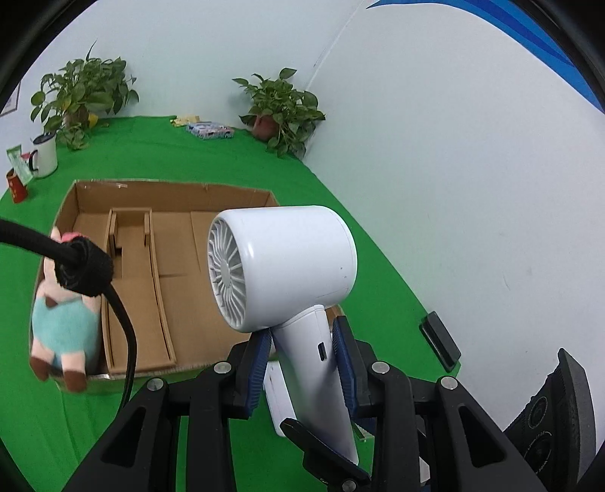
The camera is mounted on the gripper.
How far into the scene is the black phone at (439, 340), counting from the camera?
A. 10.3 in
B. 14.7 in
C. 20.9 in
C
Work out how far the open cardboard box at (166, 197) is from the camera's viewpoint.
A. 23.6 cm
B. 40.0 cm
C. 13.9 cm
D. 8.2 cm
B
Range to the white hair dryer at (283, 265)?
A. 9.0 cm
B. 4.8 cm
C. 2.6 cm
A
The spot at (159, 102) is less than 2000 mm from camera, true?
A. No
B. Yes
B
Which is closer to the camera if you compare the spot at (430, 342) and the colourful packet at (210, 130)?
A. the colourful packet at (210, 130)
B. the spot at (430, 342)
B
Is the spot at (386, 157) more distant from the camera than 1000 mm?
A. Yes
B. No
B
